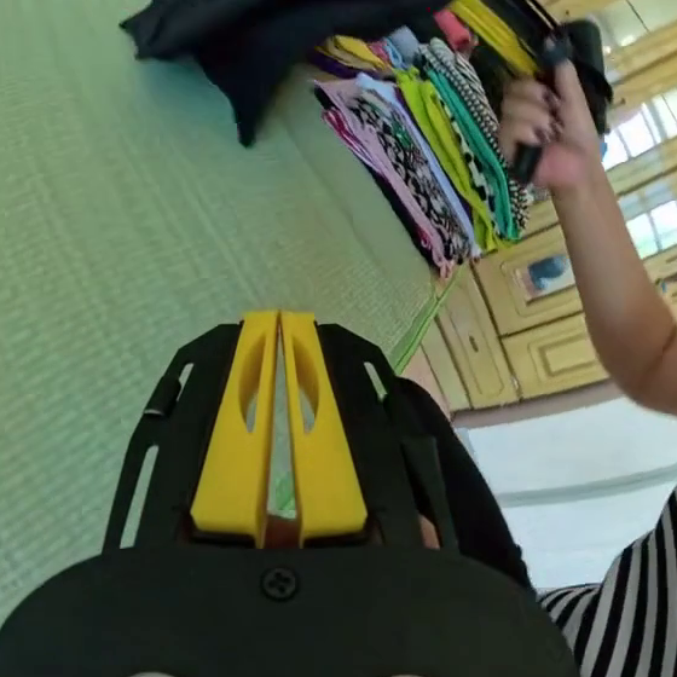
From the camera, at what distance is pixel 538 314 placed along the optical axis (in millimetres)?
1557

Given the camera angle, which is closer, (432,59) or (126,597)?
(126,597)

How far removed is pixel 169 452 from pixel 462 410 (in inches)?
85.68

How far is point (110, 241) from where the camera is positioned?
24.3cm

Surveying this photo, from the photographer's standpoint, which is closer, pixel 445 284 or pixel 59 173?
pixel 59 173

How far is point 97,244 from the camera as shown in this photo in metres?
0.234

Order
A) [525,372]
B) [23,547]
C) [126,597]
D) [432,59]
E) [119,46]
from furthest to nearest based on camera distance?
1. [525,372]
2. [432,59]
3. [119,46]
4. [23,547]
5. [126,597]

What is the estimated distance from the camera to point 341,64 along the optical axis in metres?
0.734

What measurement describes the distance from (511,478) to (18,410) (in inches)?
92.20

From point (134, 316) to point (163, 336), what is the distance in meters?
0.031

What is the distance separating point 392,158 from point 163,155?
0.495 m

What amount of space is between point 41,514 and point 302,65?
0.908 meters

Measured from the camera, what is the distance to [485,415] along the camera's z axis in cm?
191.3

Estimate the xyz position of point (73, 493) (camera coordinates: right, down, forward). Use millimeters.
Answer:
(-182, 114, 178)

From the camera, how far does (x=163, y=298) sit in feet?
0.895

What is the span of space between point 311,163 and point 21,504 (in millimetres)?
571

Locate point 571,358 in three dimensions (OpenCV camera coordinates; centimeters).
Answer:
(120.9, 10.6, 156.0)

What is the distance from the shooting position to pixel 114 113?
10.43 inches

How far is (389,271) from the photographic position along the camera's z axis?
1.932 feet

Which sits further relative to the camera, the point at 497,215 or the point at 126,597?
the point at 497,215

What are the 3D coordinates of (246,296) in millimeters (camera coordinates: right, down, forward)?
(-94, -43, 338)

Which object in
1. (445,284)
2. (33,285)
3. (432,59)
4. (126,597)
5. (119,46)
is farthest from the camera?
(445,284)

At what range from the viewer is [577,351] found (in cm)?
153.0
